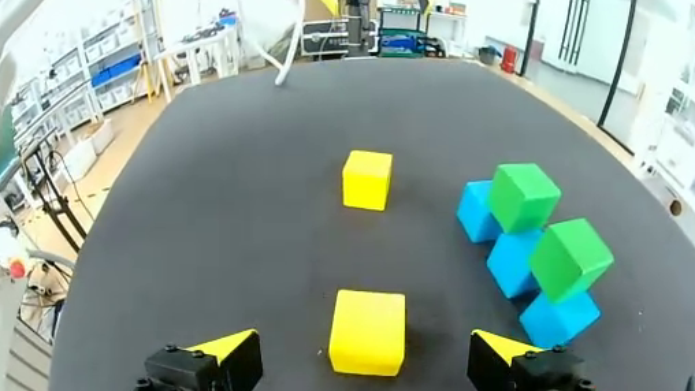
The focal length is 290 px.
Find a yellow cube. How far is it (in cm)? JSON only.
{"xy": [368, 332], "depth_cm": 11.1}
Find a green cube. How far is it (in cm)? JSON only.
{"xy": [523, 198], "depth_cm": 13.6}
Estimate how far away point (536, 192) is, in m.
0.14
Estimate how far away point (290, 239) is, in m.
0.18
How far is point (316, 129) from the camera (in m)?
0.29
